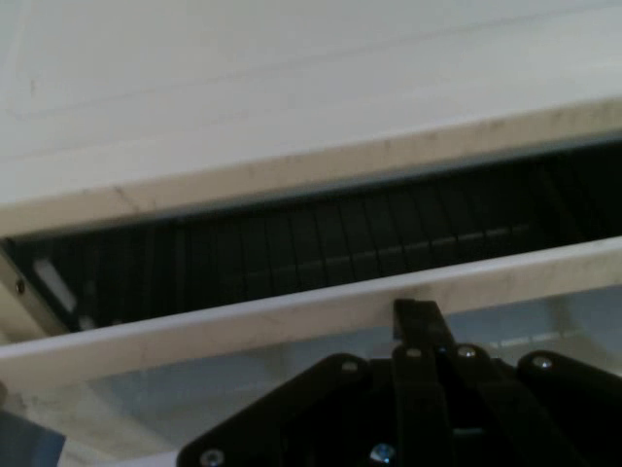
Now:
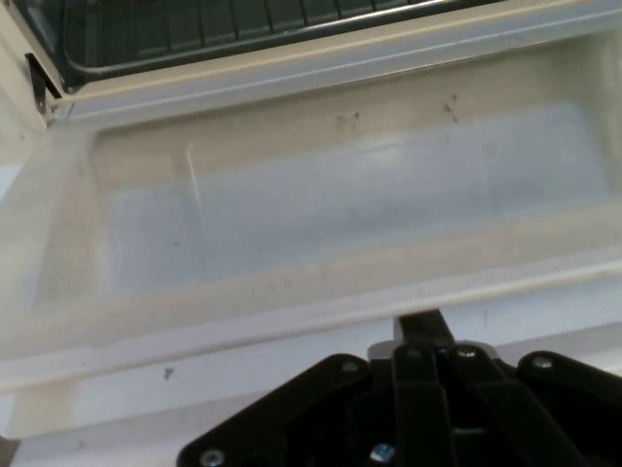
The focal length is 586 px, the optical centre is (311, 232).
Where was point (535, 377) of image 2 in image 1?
on the gripper
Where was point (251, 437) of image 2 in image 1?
on the gripper
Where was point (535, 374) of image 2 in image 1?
on the gripper
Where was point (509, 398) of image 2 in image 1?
on the gripper
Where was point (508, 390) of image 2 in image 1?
on the gripper
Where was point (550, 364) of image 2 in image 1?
on the gripper
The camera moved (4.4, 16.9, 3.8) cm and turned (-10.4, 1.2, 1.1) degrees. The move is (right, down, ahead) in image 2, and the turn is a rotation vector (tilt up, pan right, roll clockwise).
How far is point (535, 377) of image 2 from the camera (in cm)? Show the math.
Match in image 1: it moves with the camera, so can't triangulate
Depth ≈ 12.8 cm
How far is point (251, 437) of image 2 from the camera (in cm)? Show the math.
Match in image 1: it moves with the camera, so can't triangulate
Depth ≈ 10.7 cm
